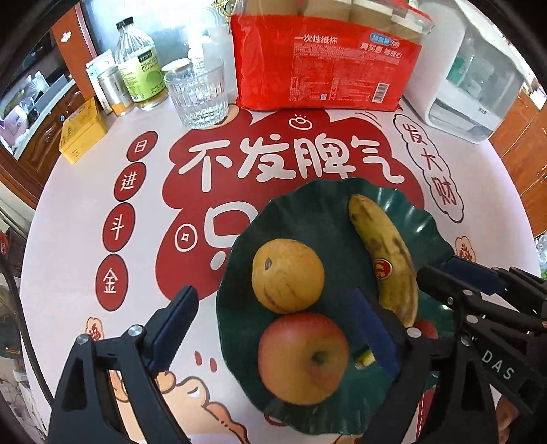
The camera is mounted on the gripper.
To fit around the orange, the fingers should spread 5.1 cm.
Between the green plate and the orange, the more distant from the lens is the green plate.
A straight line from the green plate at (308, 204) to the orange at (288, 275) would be 8.0 cm long.
